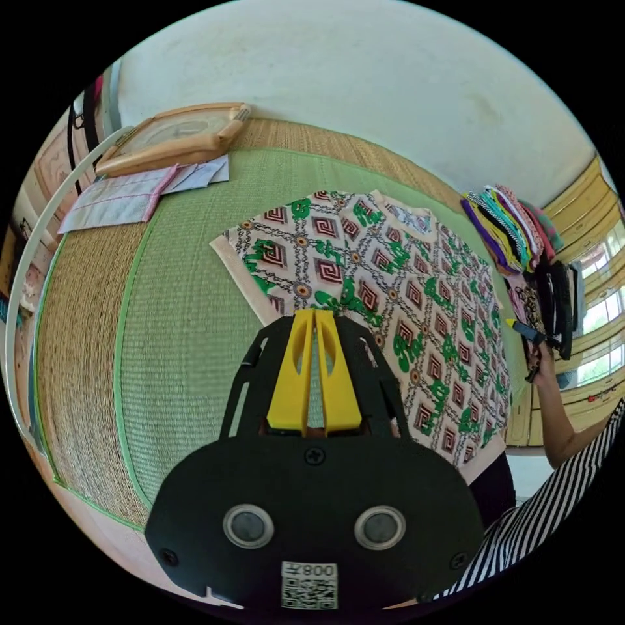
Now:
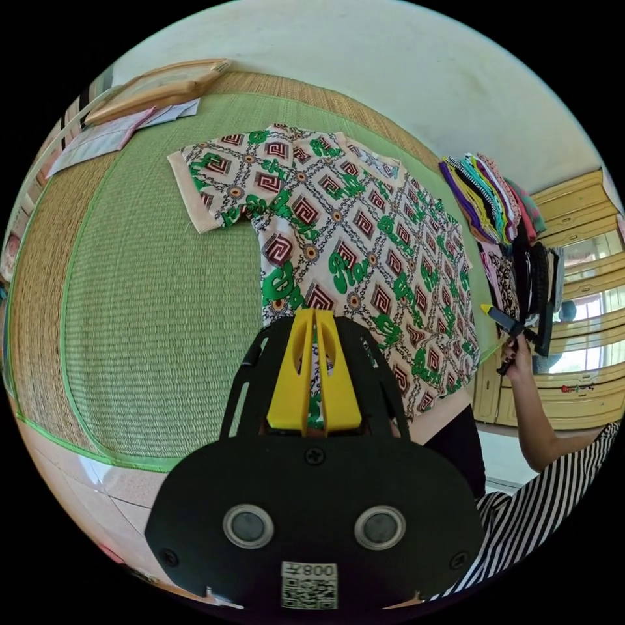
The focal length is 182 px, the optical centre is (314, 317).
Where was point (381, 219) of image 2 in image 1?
[427, 282]
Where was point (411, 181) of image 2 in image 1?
[441, 228]
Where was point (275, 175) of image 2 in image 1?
[333, 260]
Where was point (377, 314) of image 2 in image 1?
[432, 382]
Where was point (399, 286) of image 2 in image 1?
[446, 348]
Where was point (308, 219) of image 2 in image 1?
[370, 304]
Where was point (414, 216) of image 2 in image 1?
[450, 269]
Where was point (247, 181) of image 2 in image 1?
[309, 274]
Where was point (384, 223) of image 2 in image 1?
[429, 287]
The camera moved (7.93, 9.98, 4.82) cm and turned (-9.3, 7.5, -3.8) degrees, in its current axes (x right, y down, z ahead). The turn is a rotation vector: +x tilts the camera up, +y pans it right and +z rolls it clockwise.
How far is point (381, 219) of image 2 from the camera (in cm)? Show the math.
Match in image 1: (427, 282)
Lens distortion: too large to triangulate
Depth by eye ≈ 38.6 cm
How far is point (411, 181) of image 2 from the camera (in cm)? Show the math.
Match in image 1: (441, 228)
Lens distortion: too large to triangulate
Depth by eye ≈ 49.4 cm
